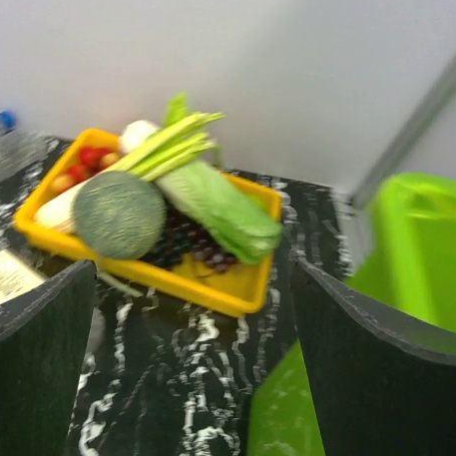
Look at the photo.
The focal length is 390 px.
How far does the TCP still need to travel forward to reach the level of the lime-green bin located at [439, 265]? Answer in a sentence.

Ignoring sideways offset, the lime-green bin located at [439, 265] is ahead of the fingertips along the gripper's pointing direction by 3.6 inches.

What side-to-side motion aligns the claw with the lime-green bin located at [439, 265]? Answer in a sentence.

For the fingers to line up with the lime-green bin located at [439, 265], the hand should shift 7.8 inches to the right.

